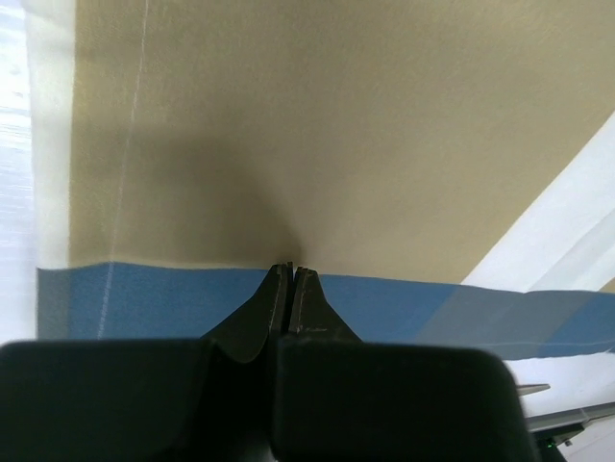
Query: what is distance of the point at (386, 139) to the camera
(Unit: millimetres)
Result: Around 128 millimetres.
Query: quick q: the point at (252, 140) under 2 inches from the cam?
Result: No.
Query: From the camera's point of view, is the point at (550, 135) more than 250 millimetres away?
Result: No.
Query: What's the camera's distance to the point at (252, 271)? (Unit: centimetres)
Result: Around 15.2 centimetres.
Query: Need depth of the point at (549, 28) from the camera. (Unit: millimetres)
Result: Around 117 millimetres.
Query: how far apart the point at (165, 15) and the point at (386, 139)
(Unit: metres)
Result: Around 0.075 metres.
